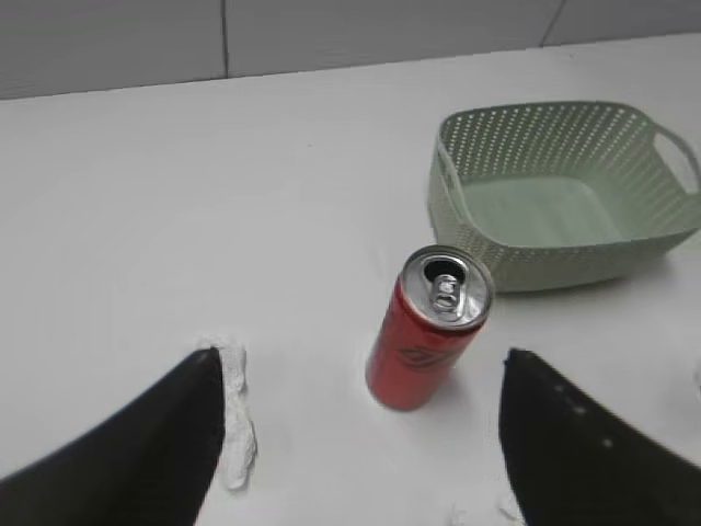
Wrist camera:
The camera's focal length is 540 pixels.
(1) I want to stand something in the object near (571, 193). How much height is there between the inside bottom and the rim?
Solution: approximately 0.089 m
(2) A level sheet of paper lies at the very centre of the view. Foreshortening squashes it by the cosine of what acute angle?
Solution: approximately 34 degrees
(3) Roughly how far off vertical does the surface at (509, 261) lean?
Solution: approximately 6 degrees
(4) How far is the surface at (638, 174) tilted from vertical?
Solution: approximately 9 degrees
